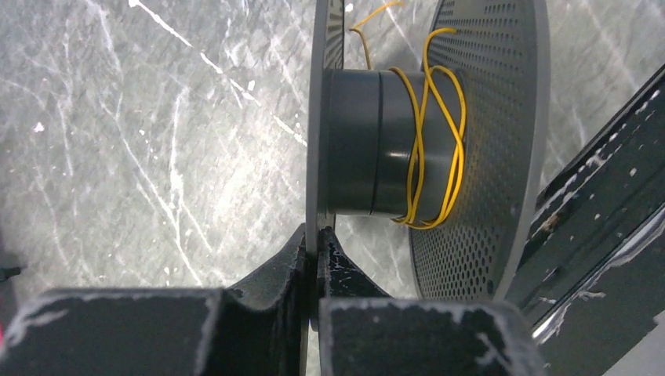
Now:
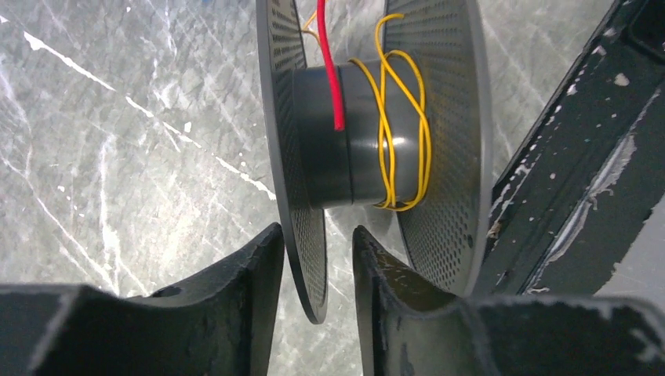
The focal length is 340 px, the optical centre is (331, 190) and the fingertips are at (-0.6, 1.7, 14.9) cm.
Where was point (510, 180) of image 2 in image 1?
[579, 171]
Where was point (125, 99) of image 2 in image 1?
[200, 55]
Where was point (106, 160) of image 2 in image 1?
[179, 111]
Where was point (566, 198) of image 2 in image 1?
[646, 199]
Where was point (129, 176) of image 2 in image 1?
[196, 127]
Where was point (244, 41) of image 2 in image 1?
[311, 4]
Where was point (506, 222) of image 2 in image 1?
[566, 216]
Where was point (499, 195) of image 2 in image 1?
[561, 186]
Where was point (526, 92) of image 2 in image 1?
[616, 73]
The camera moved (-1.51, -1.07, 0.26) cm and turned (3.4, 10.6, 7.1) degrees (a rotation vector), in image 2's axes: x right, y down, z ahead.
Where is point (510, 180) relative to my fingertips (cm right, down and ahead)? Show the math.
In image 1: (579, 171)
Lens distortion: small, but there's too little parallax to triangulate reliably
Estimated depth ≈ 29.2 cm
Right of the camera ≈ 15.6 cm
Down from the camera ≈ -0.8 cm
From the fingertips = (right, down, depth) - fingertips = (15.6, -0.8, 29.2) - (-0.6, 1.7, 14.9) = (16.2, -2.5, 14.3) cm
Between the fingers? no
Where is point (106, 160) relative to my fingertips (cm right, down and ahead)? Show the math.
In image 1: (179, 111)
Lens distortion: small, but there's too little parallax to triangulate reliably
Estimated depth ≈ 30.3 cm
Right of the camera ≈ -20.4 cm
Down from the camera ≈ -2.6 cm
From the fingertips = (right, down, depth) - fingertips = (-20.4, -2.6, 30.3) - (-0.6, 1.7, 14.9) = (-19.8, -4.3, 15.4) cm
Between the fingers? no
